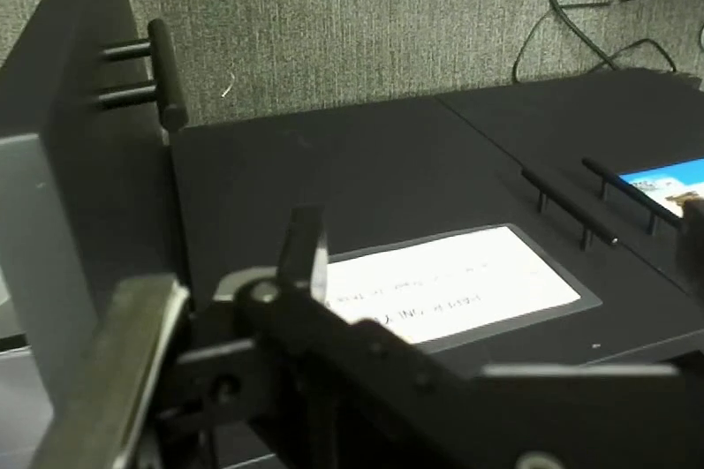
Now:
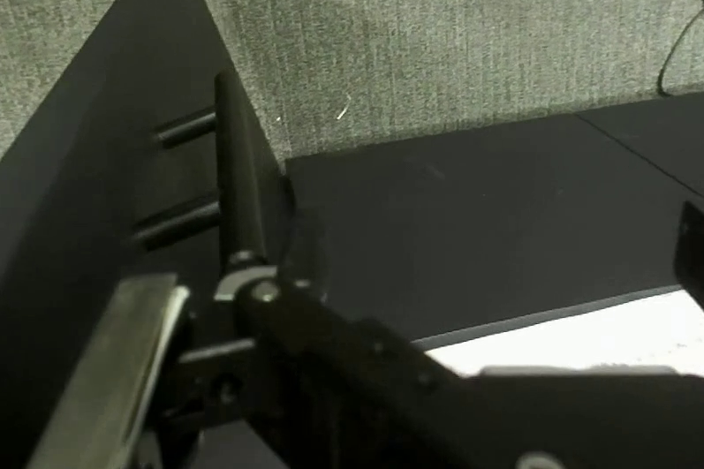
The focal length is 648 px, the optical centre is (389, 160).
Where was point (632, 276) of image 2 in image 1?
[446, 221]
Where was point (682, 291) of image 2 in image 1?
[481, 232]
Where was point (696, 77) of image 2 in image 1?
[545, 69]
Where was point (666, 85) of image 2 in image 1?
[519, 75]
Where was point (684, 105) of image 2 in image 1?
[525, 91]
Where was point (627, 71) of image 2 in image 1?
[486, 62]
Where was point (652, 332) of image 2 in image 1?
[450, 260]
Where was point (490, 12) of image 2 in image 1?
[364, 4]
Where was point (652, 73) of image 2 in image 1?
[507, 64]
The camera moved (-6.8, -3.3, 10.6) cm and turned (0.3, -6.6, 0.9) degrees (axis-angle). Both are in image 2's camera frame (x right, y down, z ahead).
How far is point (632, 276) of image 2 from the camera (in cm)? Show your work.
In image 1: (446, 221)
Lens distortion: small
Without the rotation = (446, 221) rotated by (-0.3, 6.6, -0.9) degrees = (523, 224)
Disparity in x = 523 - 632 = -109 px
Pixels from centre = 523 - 389 = 134 px
Depth = (focal length × move right - pixels from centre × move ahead) / disparity = (648 × (-6.8) - 134 × 10.6) / (-109) = (-4406.4 - 1420.4) / (-109) = -5826.8 / (-109) = 53.5 cm
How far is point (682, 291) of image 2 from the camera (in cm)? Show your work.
In image 1: (481, 232)
Lens distortion: small
Without the rotation = (481, 232) rotated by (-0.3, 6.6, -0.9) degrees = (560, 235)
Disparity in x = 560 - 682 = -122 px
Pixels from centre = 560 - 389 = 171 px
Depth = (focal length × move right - pixels from centre × move ahead) / disparity = (648 × (-6.8) - 171 × 10.6) / (-122) = (-4406.4 - 1812.6) / (-122) = -6219 / (-122) = 51.0 cm
